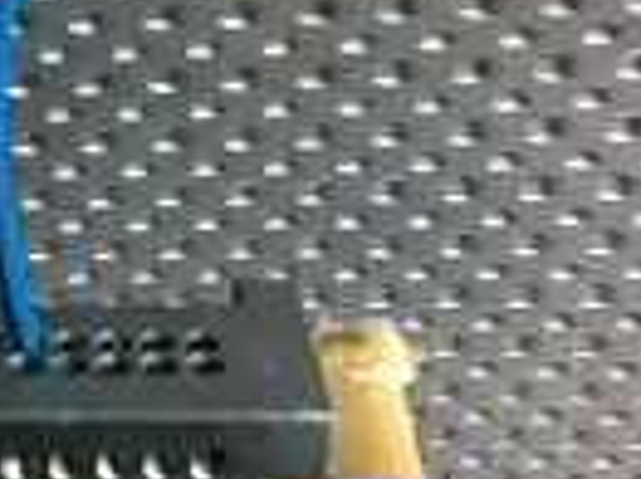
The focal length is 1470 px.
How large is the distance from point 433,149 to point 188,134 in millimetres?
67

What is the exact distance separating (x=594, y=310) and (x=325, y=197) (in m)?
0.088

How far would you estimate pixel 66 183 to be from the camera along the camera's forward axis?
0.416m

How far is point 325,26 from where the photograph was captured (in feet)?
1.268

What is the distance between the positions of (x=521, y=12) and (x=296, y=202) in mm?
83

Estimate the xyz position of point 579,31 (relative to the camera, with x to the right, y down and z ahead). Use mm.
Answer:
(65, -53, 390)

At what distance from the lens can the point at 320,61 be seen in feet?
1.291

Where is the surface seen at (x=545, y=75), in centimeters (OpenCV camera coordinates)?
(5.8, -4.3, 40.0)

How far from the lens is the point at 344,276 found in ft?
1.459

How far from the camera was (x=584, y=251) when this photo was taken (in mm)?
437

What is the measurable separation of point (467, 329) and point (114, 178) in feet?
0.384

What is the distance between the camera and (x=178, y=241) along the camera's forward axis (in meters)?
0.436

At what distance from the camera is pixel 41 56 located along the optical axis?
1.273ft

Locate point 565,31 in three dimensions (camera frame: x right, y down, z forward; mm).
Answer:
(61, -53, 390)

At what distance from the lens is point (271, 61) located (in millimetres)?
392

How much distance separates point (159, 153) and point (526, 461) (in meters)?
0.167

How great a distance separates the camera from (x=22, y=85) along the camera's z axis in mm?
397
